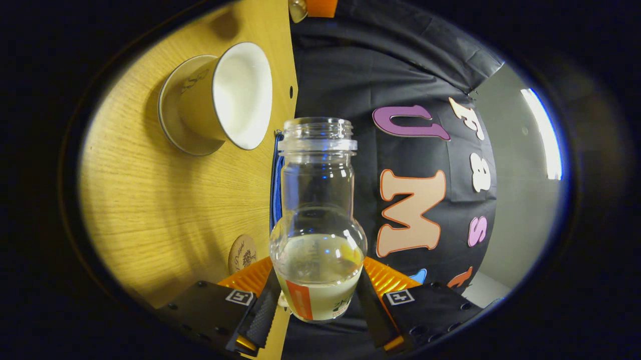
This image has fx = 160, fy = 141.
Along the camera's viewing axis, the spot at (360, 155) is 574 mm out.
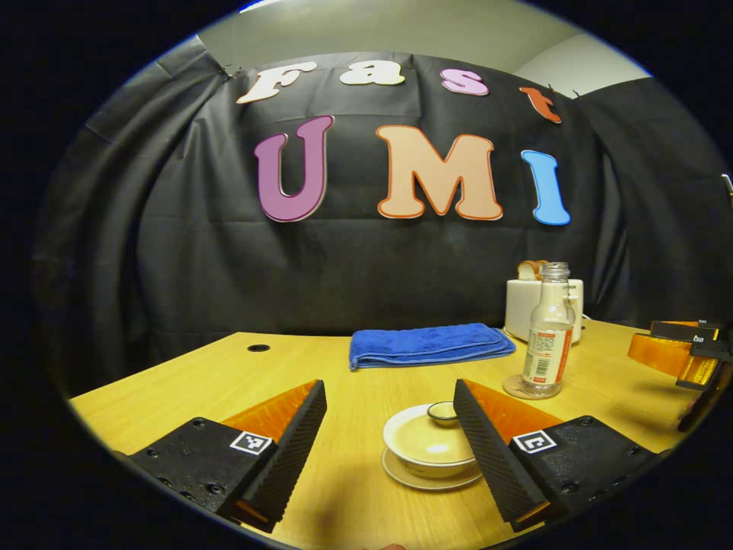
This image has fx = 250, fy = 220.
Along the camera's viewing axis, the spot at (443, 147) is 601 mm out.
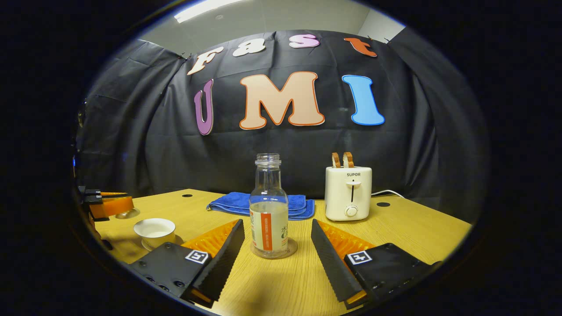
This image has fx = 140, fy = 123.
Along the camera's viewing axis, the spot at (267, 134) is 592 mm out.
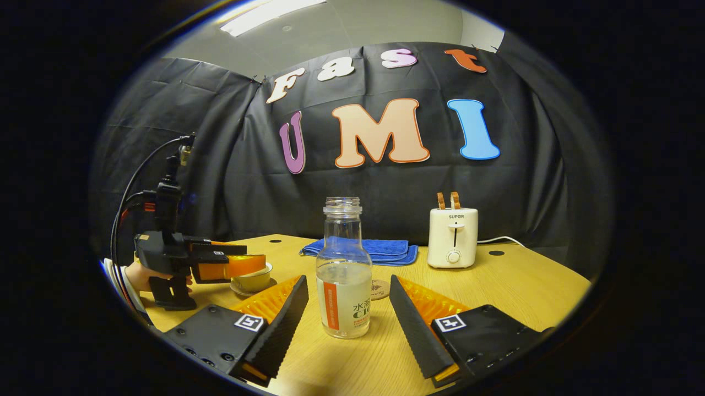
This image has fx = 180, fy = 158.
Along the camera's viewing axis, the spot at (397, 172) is 624 mm out.
